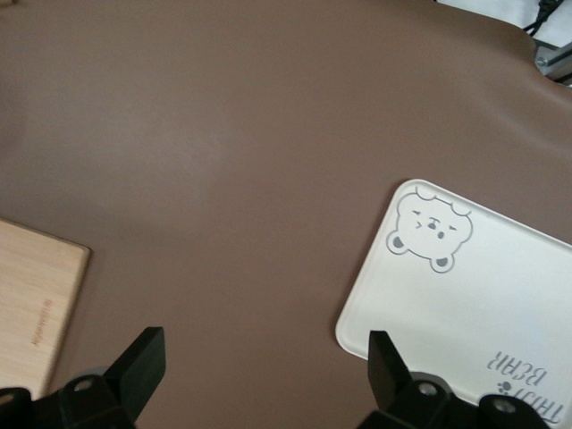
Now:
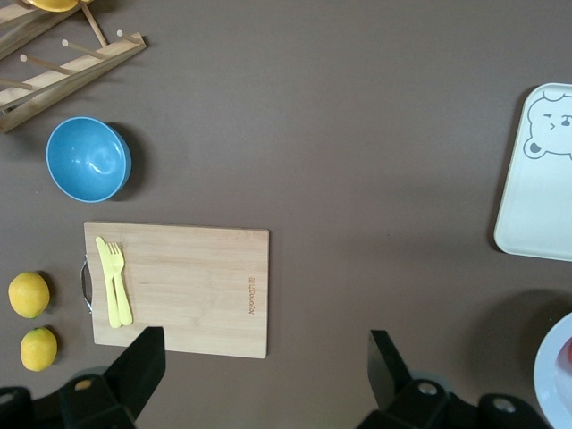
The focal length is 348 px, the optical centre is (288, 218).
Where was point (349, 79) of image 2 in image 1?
[225, 111]
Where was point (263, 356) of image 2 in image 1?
hidden
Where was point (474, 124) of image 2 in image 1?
[342, 199]
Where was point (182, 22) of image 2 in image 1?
out of view
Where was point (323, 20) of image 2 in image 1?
[215, 43]
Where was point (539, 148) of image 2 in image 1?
[402, 244]
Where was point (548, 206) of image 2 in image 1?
[398, 308]
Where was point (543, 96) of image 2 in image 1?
[416, 192]
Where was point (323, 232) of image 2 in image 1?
[150, 269]
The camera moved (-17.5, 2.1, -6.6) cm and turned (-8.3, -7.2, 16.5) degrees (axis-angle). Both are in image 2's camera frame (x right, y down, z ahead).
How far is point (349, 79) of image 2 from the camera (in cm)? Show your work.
Same point in image 1: (225, 111)
Lens distortion: small
With the camera's turn undone = (225, 111) rotated by (8.3, 7.2, -16.5) degrees = (231, 74)
Parallax in x = 231 - 349 = -118 px
Pixels from centre = 231 - 288 = -57 px
Depth = (focal length × move right - pixels from centre × move ahead) / parallax = (348 × (-17.5) - (-57) × (-6.6)) / (-118) = (-6090 - 376.2) / (-118) = -6466.2 / (-118) = 54.8 cm
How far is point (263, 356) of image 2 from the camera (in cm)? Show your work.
Same point in image 1: hidden, so can't triangulate
Depth by eye ≈ 63.3 cm
